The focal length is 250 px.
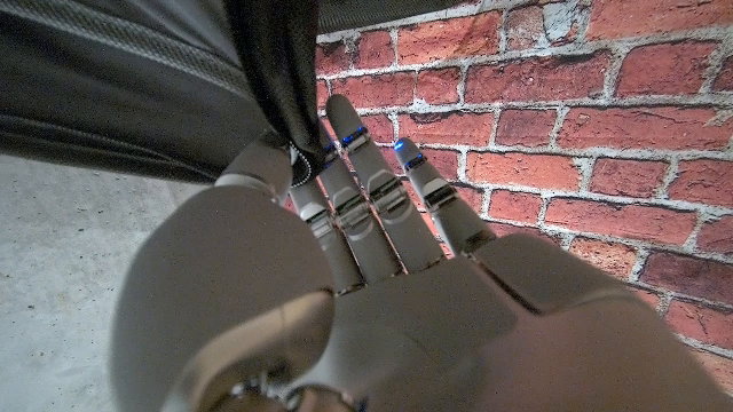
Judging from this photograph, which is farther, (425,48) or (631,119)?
(425,48)

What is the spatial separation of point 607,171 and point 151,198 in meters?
1.135

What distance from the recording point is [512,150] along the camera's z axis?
45.7 centimetres

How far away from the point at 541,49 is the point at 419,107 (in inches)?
7.96

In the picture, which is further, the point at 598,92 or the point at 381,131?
the point at 381,131

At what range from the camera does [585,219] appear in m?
0.441

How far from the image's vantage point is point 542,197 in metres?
0.461

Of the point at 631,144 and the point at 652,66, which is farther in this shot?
the point at 631,144

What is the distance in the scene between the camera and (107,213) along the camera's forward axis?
0.737 m

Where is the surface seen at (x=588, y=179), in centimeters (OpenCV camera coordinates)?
(37.5, -5.0, 42.0)

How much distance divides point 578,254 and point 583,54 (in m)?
0.306

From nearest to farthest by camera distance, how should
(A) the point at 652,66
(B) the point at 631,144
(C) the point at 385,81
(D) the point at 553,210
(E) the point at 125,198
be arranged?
1. (A) the point at 652,66
2. (B) the point at 631,144
3. (D) the point at 553,210
4. (C) the point at 385,81
5. (E) the point at 125,198

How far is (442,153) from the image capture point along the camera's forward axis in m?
0.522

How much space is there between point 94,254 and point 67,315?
0.594 ft

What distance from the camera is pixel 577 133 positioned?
405 millimetres

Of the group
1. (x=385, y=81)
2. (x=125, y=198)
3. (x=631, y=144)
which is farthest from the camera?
(x=125, y=198)

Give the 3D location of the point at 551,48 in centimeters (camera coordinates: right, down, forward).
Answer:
(28.7, -22.6, 38.3)

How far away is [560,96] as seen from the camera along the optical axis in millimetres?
399

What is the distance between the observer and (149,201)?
2.663ft

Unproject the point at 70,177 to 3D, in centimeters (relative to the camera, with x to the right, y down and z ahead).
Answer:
(-74.6, -8.1, 65.6)

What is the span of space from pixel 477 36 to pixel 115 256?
3.592ft

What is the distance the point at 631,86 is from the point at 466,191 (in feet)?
0.864

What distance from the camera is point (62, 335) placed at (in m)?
0.752
